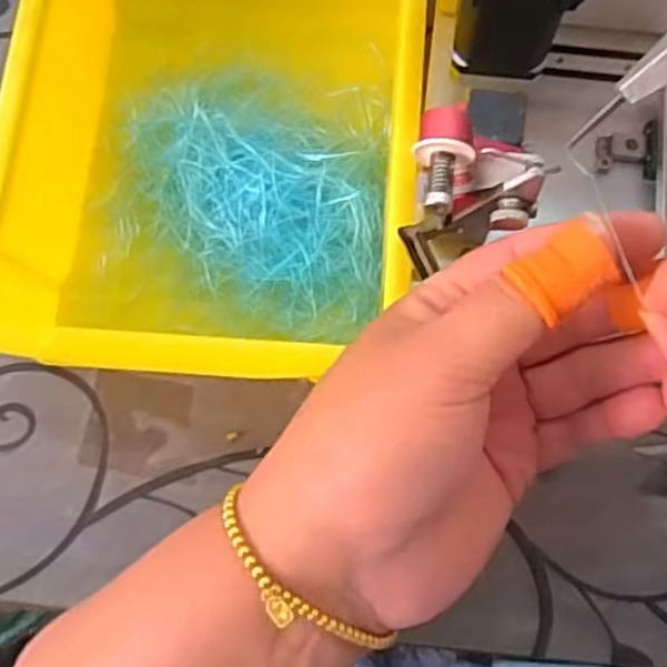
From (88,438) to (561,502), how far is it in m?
0.221

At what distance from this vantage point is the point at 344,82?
1.272ft

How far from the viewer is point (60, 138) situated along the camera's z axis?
0.351m

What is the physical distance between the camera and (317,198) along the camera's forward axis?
35.1cm

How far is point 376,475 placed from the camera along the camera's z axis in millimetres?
198

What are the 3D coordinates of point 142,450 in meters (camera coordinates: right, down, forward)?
(-0.088, 0.053, 0.363)

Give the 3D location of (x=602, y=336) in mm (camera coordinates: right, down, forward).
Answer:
(84, 0, 231)

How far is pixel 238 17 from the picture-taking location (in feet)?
1.318

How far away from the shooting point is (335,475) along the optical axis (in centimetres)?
20.3

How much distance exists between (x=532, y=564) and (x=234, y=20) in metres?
0.313

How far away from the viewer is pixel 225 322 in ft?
1.197

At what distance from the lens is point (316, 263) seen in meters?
0.352

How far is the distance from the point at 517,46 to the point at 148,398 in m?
0.233

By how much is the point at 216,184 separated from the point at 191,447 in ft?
0.405

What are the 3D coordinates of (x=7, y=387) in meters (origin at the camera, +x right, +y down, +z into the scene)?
(-0.154, 0.024, 0.374)

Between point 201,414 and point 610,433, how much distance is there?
0.197 metres

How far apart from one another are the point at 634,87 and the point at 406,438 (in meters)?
0.121

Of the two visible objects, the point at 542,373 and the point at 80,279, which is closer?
the point at 542,373

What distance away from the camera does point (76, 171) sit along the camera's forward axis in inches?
14.45
